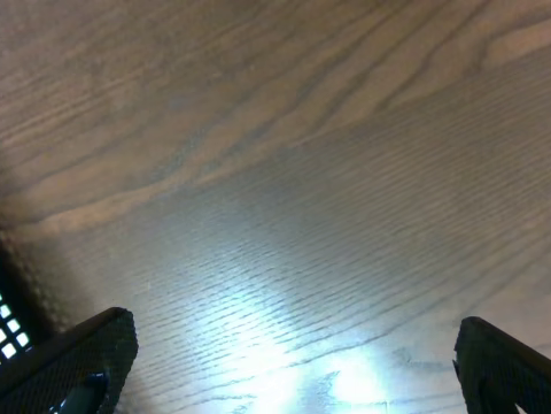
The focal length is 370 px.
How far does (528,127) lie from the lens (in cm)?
25.3

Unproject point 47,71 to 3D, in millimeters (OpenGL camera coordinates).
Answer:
(-158, 94, -264)

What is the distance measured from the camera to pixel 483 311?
0.282 m

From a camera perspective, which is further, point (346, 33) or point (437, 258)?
point (437, 258)

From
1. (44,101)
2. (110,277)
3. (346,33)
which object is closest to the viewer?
(346,33)

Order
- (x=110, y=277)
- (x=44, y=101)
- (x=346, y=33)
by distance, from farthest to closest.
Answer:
(x=110, y=277)
(x=44, y=101)
(x=346, y=33)

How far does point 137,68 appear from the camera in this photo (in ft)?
0.855

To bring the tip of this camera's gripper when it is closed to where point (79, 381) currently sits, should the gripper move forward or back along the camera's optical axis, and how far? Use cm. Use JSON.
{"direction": "back", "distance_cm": 1.9}

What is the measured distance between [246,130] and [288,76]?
47 millimetres

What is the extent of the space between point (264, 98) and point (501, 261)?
214mm

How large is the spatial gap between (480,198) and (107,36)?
287mm

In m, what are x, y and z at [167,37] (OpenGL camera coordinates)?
(-0.073, 0.115, -0.255)

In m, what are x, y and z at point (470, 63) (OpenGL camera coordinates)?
(0.134, 0.098, -0.247)

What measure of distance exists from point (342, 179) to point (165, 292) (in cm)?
16.1

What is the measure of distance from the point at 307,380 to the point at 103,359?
9.89 inches

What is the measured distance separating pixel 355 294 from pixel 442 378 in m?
0.104

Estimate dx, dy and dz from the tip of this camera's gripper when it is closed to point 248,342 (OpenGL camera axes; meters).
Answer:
(-0.025, -0.073, -0.204)

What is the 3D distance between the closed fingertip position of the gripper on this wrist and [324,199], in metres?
0.184

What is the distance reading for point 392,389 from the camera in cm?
30.0

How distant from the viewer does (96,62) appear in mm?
261

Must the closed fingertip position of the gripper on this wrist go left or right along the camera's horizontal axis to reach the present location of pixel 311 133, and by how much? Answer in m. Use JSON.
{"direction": "right", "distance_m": 0.022}

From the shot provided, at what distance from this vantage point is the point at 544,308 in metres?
0.279

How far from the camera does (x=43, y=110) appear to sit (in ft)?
0.886

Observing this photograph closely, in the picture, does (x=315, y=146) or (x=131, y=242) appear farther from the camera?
(x=131, y=242)

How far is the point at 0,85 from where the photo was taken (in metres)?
0.268

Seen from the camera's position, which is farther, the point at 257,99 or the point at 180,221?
the point at 180,221

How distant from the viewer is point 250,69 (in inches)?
10.10
